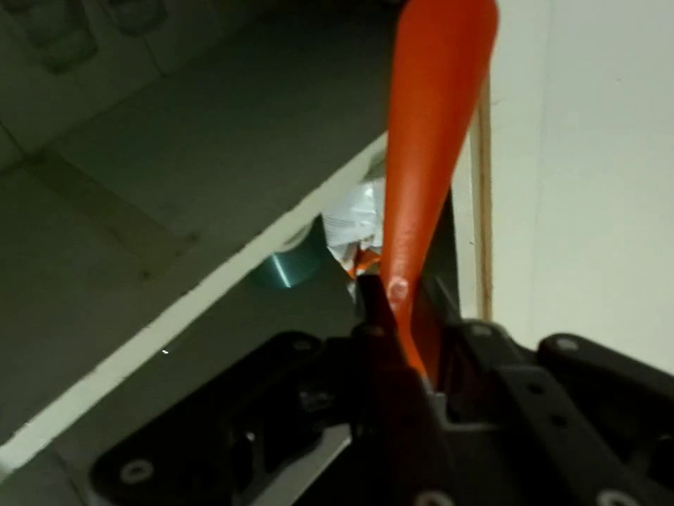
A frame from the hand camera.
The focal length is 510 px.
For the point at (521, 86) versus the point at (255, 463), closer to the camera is the point at (255, 463).
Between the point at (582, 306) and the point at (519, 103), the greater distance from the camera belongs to the point at (582, 306).
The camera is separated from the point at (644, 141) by 43.0 cm.
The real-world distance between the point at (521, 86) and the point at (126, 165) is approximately 31.3 cm.
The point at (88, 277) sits 32.5 cm from the camera.
